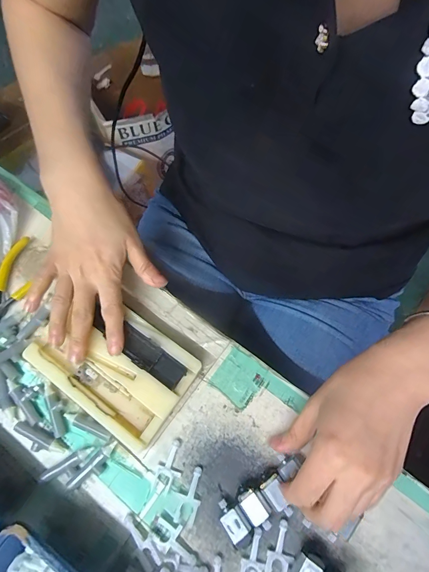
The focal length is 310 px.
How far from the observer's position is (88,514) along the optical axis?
255 millimetres

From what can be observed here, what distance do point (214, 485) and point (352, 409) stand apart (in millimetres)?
136

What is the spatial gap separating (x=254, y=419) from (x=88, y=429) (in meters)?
0.144

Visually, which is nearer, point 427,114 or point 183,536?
point 427,114

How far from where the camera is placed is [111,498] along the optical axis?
10.21 inches

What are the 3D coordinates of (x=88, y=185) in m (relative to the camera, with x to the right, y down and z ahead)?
(-0.104, -0.083, 0.258)

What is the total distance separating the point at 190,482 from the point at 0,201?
0.337 m

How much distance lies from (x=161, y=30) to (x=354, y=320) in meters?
0.329

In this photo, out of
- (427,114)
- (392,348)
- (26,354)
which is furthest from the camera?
(26,354)

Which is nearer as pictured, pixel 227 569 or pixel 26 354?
pixel 227 569

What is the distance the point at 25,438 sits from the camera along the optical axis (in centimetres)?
27.1

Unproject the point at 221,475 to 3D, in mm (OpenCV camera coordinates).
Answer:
(6, 159, 264)

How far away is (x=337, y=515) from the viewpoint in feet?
0.661

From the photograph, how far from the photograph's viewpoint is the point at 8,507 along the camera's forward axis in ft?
0.852

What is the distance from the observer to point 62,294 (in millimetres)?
276

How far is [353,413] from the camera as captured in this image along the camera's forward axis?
0.682 ft

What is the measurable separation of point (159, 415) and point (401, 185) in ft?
0.794

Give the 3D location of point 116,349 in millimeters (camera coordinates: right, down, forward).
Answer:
(-86, 55, 274)

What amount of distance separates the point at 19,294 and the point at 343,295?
1.164ft

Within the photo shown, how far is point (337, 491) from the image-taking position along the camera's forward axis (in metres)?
0.202

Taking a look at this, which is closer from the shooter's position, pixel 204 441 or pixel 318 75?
pixel 318 75

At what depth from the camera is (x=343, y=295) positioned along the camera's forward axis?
372 millimetres

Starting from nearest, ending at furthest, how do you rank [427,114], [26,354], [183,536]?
[427,114]
[183,536]
[26,354]
